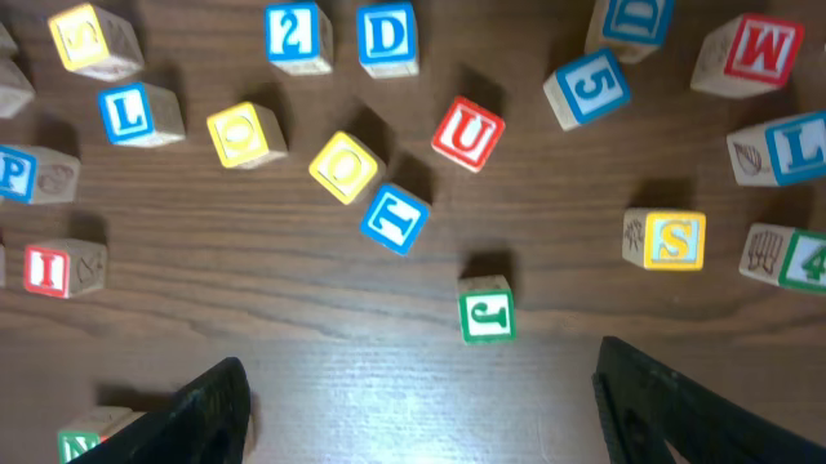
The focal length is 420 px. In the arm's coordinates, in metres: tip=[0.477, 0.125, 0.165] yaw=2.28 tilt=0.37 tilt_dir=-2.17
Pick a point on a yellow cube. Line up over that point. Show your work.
Yellow cube: pixel (245, 130)
Spot straight below the gripper: (437, 267)
Error right in the image: about -0.108 m
Error up in the image: about 0.080 m
Image right, in the arm's axes = (cos(yaw), sin(yaw)) = (cos(2.28), sin(2.28)) = (-0.651, 0.759)
Image up, in the arm's axes = (-sin(yaw), cos(yaw)) = (-0.759, -0.651)
Move = error right * image right + error up * image up = -0.108 * (-0.651, 0.759) + 0.080 * (-0.759, -0.651) = (0.010, -0.134) m
New position = tip + move = (0.477, 0.125) + (0.010, -0.134) = (0.487, -0.009) m
Length of the move = sqrt(0.010^2 + (-0.134)^2) = 0.134 m
Lined up before the move (within 0.02 m)? 0.134 >= 0.02, so no
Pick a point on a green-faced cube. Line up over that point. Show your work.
Green-faced cube: pixel (485, 295)
Spot straight below the gripper: (437, 267)
Error right in the image: about 0.029 m
Error up in the image: about -0.011 m
Image right, in the arm's axes = (cos(yaw), sin(yaw)) = (cos(2.28), sin(2.28)) = (-0.651, 0.759)
Image up, in the arm's axes = (-sin(yaw), cos(yaw)) = (-0.759, -0.651)
Move = error right * image right + error up * image up = 0.029 * (-0.651, 0.759) + (-0.011) * (-0.759, -0.651) = (-0.011, 0.029) m
New position = tip + move = (0.477, 0.125) + (-0.011, 0.029) = (0.466, 0.154) m
Length of the move = sqrt((-0.011)^2 + 0.029^2) = 0.031 m
Lined up before the move (within 0.02 m)? 0.031 >= 0.02, so no
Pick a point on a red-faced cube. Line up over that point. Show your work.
Red-faced cube: pixel (471, 128)
Spot straight below the gripper: (437, 267)
Error right in the image: about 0.019 m
Error up in the image: about 0.080 m
Image right, in the arm's axes = (cos(yaw), sin(yaw)) = (cos(2.28), sin(2.28)) = (-0.651, 0.759)
Image up, in the arm's axes = (-sin(yaw), cos(yaw)) = (-0.759, -0.651)
Move = error right * image right + error up * image up = 0.019 * (-0.651, 0.759) + 0.080 * (-0.759, -0.651) = (-0.073, -0.038) m
New position = tip + move = (0.477, 0.125) + (-0.073, -0.038) = (0.404, 0.087) m
Length of the move = sqrt((-0.073)^2 + (-0.038)^2) = 0.082 m
Lined up before the move (within 0.02 m)? 0.082 >= 0.02, so no
